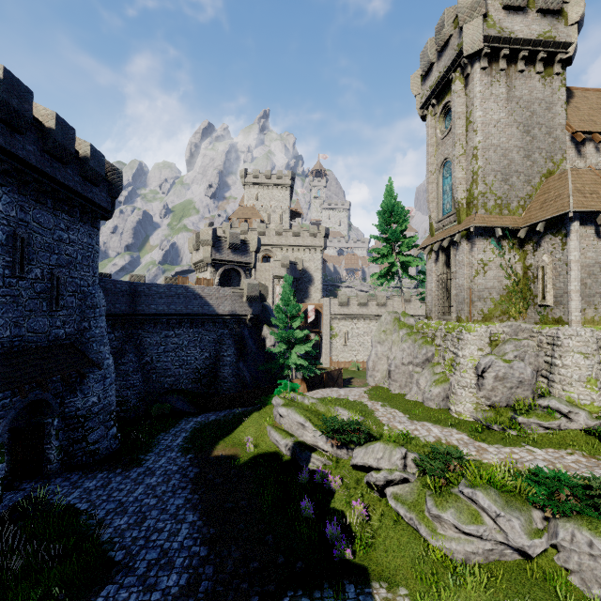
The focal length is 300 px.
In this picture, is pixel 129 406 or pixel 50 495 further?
pixel 129 406

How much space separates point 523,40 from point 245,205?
5362 centimetres

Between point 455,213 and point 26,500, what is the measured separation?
89.3ft

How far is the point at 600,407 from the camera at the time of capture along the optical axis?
1332cm

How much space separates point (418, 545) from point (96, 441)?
54.9 ft

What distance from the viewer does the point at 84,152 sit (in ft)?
51.9

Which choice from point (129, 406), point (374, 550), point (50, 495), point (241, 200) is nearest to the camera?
point (374, 550)

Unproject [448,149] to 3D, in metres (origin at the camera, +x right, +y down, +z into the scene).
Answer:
(10.27, -10.46, 20.86)

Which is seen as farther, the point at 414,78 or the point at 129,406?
the point at 414,78

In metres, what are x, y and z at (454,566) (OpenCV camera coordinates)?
(4.52, 7.79, 8.80)

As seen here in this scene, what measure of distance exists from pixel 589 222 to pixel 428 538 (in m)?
16.7

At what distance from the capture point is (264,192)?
2571 inches

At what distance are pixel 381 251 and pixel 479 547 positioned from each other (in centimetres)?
2335

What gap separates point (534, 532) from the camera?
8383 mm

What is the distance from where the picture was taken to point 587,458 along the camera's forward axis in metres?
11.3

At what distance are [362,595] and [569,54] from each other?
29.1 m

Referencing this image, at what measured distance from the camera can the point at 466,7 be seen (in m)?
17.9

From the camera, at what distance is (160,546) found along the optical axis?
10.4m

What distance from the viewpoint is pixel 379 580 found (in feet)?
29.6

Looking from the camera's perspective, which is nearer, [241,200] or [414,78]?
[414,78]

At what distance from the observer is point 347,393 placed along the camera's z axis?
72.2 ft

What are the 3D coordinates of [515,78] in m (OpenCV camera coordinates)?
(13.19, -13.65, 18.47)

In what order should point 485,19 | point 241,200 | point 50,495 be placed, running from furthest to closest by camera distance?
point 241,200
point 485,19
point 50,495
